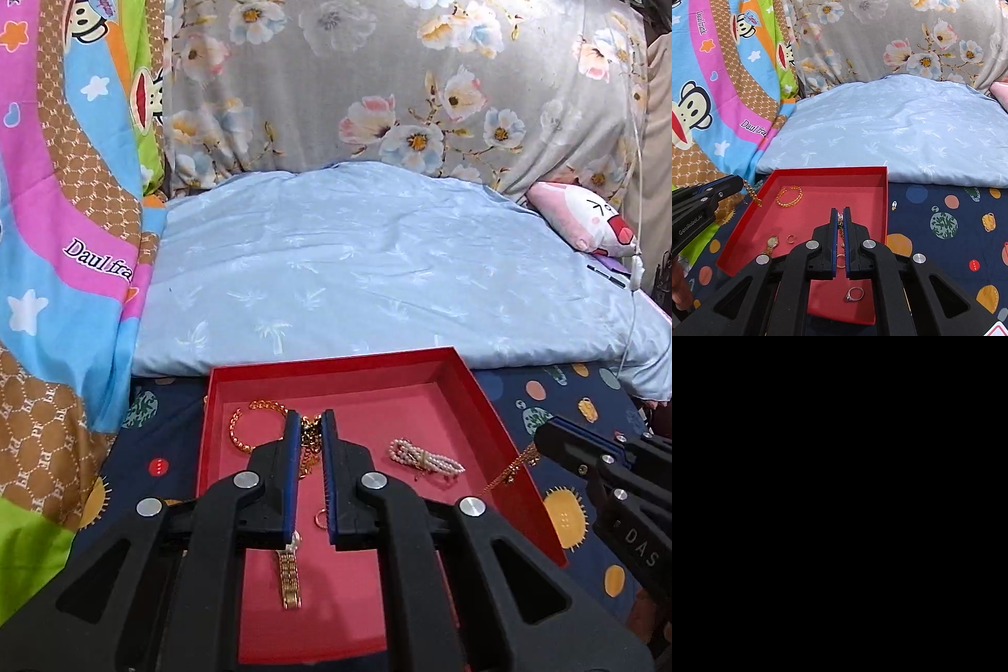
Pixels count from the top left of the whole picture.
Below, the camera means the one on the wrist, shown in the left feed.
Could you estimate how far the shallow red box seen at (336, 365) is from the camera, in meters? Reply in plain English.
Relative to the camera, the shallow red box seen at (336, 365) sits at a depth of 0.294 meters.
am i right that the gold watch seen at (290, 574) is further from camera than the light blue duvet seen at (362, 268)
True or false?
False
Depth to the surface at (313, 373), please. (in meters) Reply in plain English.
In camera coordinates, the surface at (313, 373) has a depth of 0.294 meters.
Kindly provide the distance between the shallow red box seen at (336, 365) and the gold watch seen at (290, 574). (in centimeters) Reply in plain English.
Measured point to point, the shallow red box seen at (336, 365) and the gold watch seen at (290, 574) are 18.5 centimeters apart.
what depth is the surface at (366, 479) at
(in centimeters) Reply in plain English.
Measured from the camera, the surface at (366, 479) is 8.0 centimeters away.
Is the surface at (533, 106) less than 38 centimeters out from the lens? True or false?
False
